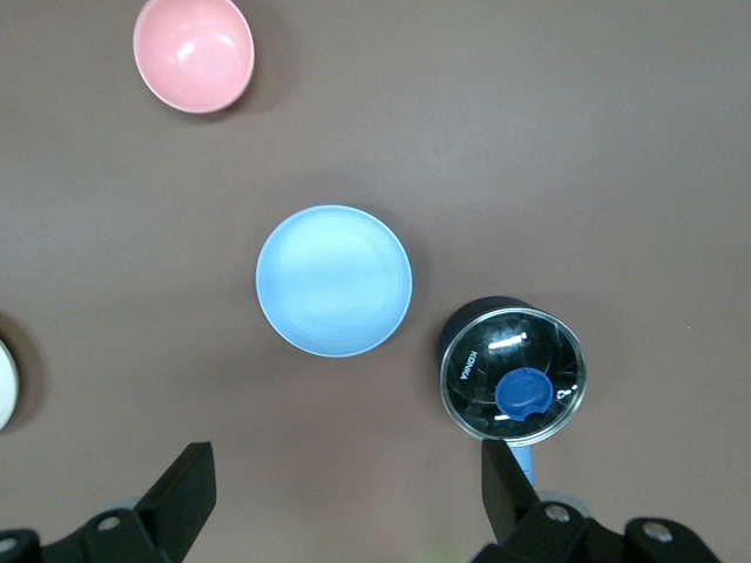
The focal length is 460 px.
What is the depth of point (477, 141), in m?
0.567
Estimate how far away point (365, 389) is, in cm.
62.5
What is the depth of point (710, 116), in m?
0.552
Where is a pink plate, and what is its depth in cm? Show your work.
Location: (194, 52)
Opposite edges: (135, 56), (254, 56)
Span in pixels = 254 - 135 = 119 px
Physical span ≈ 13.2 cm
Distance from the camera = focal length × physical span / span in pixels = 460 × 13.2 / 119 = 51.0 cm
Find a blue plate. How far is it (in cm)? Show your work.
Location: (332, 269)
Opposite edges: (256, 281), (411, 281)
Span in pixels = 411 - 256 = 155 px
Physical span ≈ 19.8 cm
Distance from the camera = focal length × physical span / span in pixels = 460 × 19.8 / 155 = 58.8 cm
